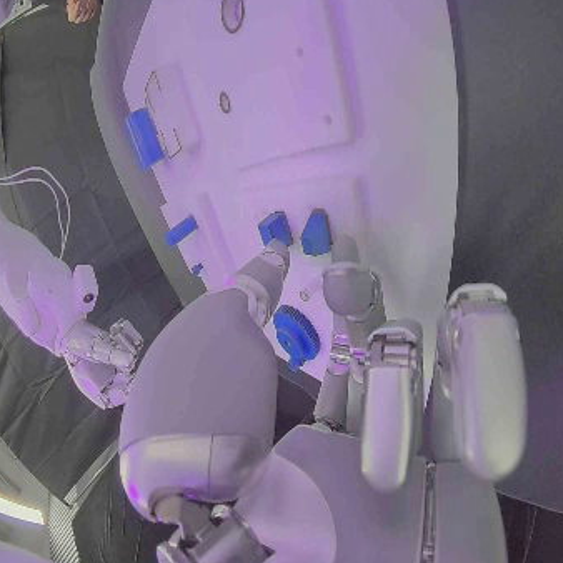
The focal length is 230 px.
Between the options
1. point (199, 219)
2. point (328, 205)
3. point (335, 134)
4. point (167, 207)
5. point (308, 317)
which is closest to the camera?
point (335, 134)

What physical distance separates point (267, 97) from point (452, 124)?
0.321 feet

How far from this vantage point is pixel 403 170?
90 mm

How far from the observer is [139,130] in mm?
234

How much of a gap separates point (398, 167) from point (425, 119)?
0.022 metres

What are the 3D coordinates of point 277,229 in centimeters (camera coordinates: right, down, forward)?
(-0.3, -2.9, 15.3)

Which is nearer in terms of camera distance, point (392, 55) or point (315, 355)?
point (392, 55)

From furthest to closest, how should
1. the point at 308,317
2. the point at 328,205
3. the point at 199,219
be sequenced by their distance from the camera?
the point at 199,219
the point at 308,317
the point at 328,205

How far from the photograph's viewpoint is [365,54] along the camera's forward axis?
0.074 meters

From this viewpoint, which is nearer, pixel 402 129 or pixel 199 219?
pixel 402 129

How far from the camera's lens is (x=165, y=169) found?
0.938 feet

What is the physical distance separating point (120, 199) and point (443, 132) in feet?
4.494

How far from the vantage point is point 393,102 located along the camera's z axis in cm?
7.8

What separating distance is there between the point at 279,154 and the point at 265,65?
44 millimetres

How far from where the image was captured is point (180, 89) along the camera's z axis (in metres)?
0.165

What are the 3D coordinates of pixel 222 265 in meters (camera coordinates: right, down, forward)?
(-0.074, -0.016, 0.280)

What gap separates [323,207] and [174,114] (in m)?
0.155

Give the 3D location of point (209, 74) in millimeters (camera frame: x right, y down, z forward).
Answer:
(-56, -123, 140)

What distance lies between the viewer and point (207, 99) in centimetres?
15.5

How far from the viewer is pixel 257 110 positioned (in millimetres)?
128

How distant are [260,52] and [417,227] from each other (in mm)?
113

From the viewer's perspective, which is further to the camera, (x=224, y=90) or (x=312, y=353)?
(x=312, y=353)

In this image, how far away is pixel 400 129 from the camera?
0.267ft
